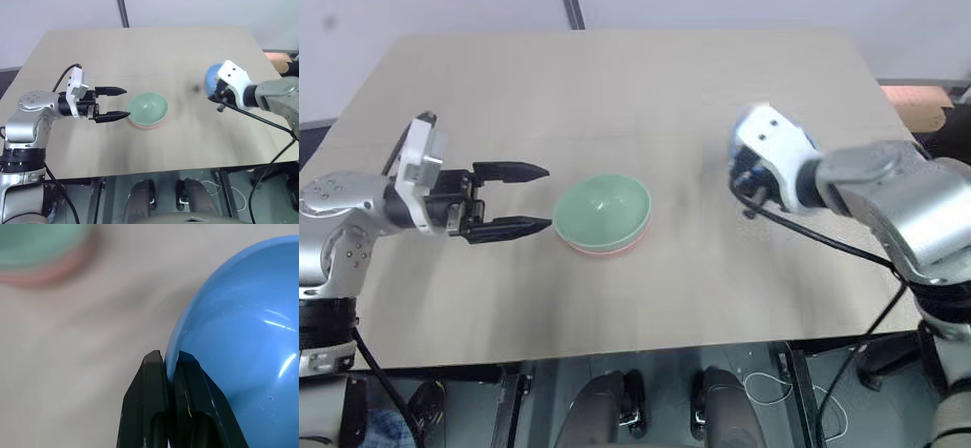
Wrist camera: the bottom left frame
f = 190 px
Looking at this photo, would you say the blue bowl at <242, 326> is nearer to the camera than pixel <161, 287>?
Yes.
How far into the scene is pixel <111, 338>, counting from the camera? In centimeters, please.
20.4 cm.
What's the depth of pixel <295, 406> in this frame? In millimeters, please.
133 mm.
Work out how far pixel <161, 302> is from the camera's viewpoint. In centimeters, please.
23.2 cm.
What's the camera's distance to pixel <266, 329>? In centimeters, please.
13.2 cm.
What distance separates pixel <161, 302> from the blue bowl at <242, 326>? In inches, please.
4.8 in.
